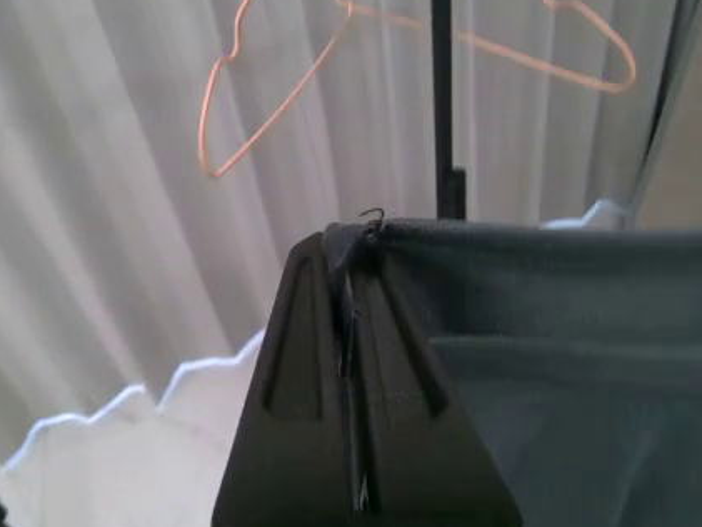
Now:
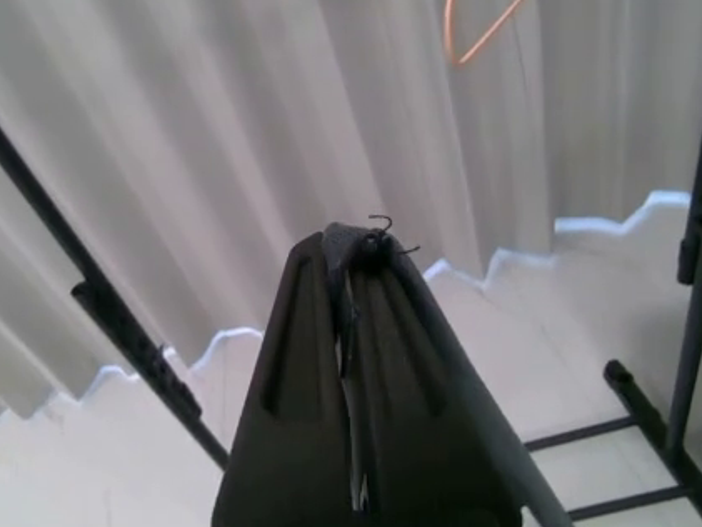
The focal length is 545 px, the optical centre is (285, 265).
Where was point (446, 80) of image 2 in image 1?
[251, 168]
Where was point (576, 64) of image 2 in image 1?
[359, 156]
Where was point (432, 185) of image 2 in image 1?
[248, 261]
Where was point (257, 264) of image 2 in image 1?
[77, 346]
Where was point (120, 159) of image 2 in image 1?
out of view
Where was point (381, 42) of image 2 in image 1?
[190, 132]
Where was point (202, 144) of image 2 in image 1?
[12, 226]
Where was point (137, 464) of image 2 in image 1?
out of view
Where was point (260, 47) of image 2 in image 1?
[73, 133]
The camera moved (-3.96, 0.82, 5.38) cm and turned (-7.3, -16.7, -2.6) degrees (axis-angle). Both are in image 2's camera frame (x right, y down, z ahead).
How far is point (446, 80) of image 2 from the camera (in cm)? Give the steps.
Same point in image 1: (251, 168)
Lens distortion: small
Corrected for the turn = (251, 168) rotated by (7.3, 16.7, 2.6) degrees = (420, 92)
Shift in x = 420 − 446 = -26 px
Pixels from centre = 420 − 285 = 135 px
Depth = (focal length × move right − pixels from centre × move ahead) / shift = (545 × (-3.96) − 135 × 5.38) / (-26) = (-2158.2 − 726.3) / (-26) = -2884.5 / (-26) = 110.9 cm
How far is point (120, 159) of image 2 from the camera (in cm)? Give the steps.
Same point in image 1: out of view, so can't triangulate
Depth by eye ≈ 119.2 cm
